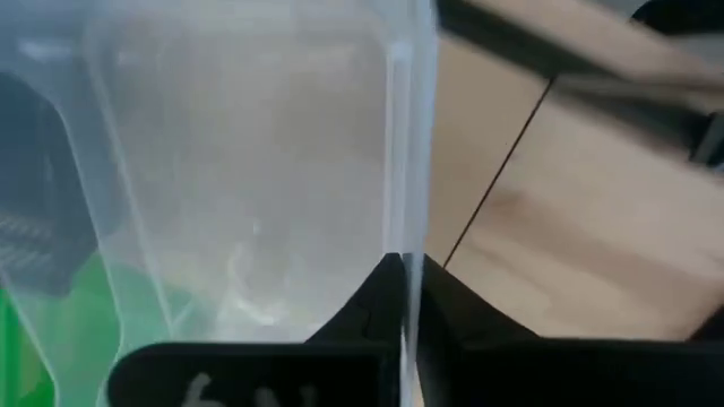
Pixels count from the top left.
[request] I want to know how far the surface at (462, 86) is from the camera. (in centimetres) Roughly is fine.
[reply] 21 centimetres.
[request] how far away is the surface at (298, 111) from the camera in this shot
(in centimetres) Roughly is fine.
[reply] 21 centimetres.
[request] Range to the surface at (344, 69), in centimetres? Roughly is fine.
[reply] 21 centimetres.
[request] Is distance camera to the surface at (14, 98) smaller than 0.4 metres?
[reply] Yes.
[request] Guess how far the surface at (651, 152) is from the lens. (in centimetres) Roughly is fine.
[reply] 22 centimetres.
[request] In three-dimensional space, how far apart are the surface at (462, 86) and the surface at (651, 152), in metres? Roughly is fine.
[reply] 0.12 metres.
